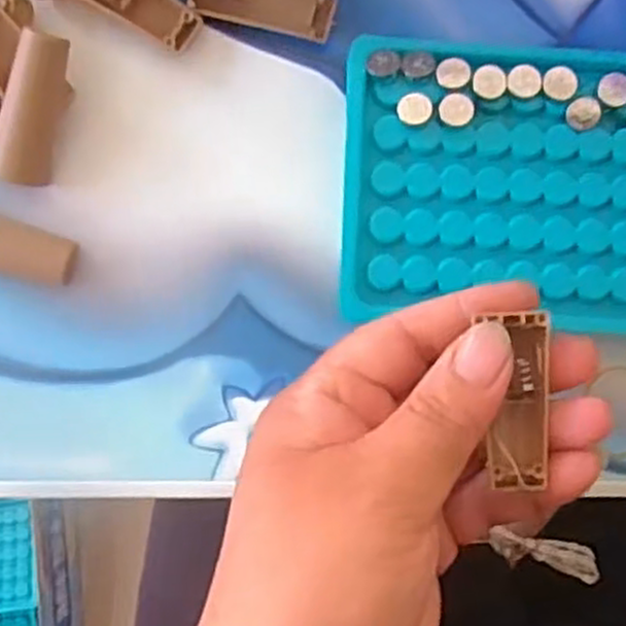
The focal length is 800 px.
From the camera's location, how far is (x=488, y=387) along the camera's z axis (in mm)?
212

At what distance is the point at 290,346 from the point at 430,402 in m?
0.07

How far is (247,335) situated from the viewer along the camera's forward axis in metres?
0.28

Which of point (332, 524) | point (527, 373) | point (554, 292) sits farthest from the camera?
point (554, 292)

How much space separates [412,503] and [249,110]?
0.16m

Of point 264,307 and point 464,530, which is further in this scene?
point 264,307

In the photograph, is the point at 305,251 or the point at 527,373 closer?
the point at 527,373

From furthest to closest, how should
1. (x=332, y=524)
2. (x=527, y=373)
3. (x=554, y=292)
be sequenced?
1. (x=554, y=292)
2. (x=527, y=373)
3. (x=332, y=524)

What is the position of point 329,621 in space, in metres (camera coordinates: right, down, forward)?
(0.004, 0.072, 0.190)

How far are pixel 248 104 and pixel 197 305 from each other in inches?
2.94

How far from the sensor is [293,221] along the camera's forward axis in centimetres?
27.9

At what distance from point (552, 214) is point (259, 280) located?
0.332ft

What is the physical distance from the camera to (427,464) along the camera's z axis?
20.3 centimetres

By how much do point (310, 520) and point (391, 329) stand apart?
0.06 m

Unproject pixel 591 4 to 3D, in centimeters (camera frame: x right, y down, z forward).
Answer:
(10.1, -11.2, 29.0)

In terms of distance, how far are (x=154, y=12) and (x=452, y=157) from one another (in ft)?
0.37

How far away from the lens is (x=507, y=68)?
10.45 inches

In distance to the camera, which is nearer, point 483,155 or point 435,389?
point 435,389

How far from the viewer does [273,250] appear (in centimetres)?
27.9

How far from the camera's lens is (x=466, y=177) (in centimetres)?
26.7

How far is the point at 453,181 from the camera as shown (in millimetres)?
267

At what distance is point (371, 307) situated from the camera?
0.26 m

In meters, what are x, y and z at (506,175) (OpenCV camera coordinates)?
(0.064, -0.046, 0.267)
